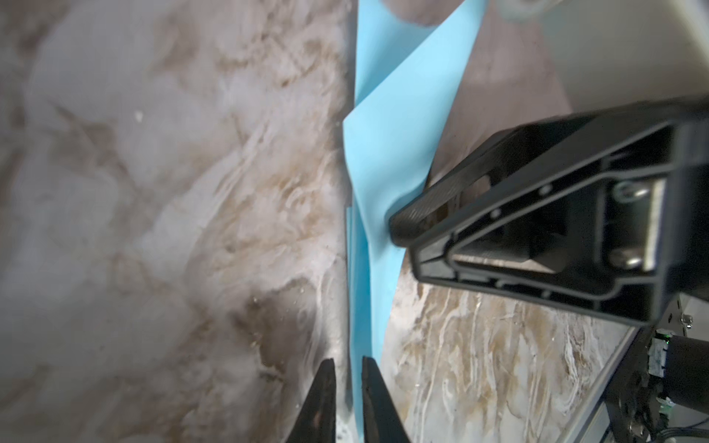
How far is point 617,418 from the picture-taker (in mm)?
222

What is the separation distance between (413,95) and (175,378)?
0.14 meters

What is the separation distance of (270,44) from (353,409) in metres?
0.16

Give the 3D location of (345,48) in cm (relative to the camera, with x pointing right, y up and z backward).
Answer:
(-0.2, 8.6, -12.4)

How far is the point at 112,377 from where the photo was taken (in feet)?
0.26

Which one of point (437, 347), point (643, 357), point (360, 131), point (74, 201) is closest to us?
point (74, 201)

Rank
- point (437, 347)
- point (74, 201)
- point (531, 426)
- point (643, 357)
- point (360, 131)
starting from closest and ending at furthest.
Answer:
point (74, 201)
point (360, 131)
point (437, 347)
point (531, 426)
point (643, 357)

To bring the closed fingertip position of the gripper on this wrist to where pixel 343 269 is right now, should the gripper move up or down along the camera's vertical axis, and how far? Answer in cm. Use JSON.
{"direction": "up", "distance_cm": 3.5}

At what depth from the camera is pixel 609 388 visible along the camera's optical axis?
0.23 m

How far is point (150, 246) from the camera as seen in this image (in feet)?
0.28

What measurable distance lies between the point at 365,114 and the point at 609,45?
0.302ft

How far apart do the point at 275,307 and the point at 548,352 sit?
211 millimetres

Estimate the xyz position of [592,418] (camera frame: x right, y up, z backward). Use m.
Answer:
(0.212, -0.150, -0.215)

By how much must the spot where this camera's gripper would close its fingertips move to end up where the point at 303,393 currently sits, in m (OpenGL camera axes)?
(-0.019, -0.013, -0.012)

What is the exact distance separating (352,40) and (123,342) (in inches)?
5.99

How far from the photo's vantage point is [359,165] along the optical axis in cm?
11.7

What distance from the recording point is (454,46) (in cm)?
11.6

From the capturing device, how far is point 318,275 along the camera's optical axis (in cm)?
11.2

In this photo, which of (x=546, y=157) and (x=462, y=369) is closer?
(x=546, y=157)

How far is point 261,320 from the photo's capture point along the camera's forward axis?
0.329 ft

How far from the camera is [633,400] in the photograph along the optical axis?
0.23 metres

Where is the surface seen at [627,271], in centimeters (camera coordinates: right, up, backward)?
(9.0, -1.1, -8.0)

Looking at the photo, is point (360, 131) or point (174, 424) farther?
point (360, 131)

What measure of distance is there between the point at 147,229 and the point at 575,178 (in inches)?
5.48

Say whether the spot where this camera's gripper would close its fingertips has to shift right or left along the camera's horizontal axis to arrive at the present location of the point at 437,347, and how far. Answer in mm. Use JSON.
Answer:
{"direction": "right", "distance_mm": 51}

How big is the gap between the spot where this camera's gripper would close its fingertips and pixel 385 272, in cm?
4.9

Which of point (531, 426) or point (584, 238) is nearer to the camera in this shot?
point (584, 238)
